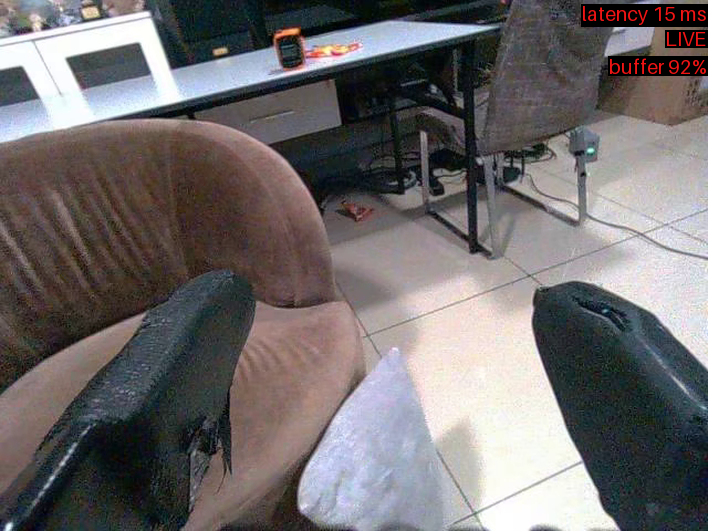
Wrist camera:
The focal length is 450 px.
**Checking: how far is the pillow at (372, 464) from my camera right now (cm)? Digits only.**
53.6

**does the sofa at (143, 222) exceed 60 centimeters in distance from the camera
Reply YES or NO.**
YES

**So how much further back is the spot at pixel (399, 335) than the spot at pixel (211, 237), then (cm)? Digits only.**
37.2

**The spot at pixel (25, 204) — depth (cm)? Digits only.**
77.8

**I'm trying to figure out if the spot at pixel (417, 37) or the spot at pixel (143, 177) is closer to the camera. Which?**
spot at pixel (143, 177)

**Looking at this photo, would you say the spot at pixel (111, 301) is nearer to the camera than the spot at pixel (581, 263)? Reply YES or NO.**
YES

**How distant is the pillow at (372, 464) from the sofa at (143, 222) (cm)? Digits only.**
60.3

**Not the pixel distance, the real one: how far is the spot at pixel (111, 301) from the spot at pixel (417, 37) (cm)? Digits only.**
94.3

